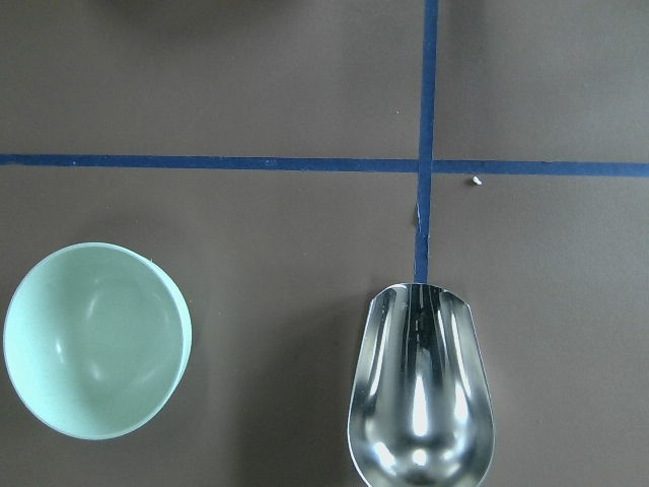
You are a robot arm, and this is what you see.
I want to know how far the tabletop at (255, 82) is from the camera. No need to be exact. 15 inches
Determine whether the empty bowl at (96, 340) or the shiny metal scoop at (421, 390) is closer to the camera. the shiny metal scoop
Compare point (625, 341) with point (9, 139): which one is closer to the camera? point (625, 341)
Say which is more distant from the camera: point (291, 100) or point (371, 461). point (291, 100)
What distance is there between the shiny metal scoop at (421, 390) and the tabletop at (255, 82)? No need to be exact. 10 inches
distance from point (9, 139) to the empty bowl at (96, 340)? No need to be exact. 7 inches
